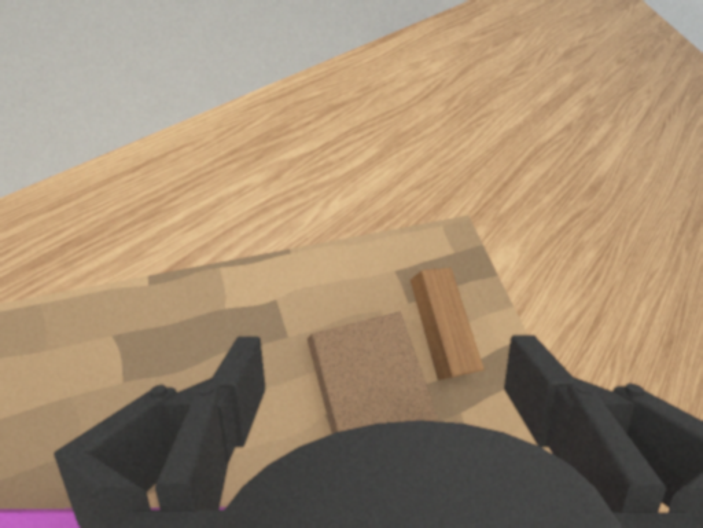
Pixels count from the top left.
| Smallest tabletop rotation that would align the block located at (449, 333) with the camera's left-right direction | 78 degrees |
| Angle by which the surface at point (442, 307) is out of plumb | 89 degrees |
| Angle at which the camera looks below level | 60 degrees |
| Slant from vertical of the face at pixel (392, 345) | 90 degrees |
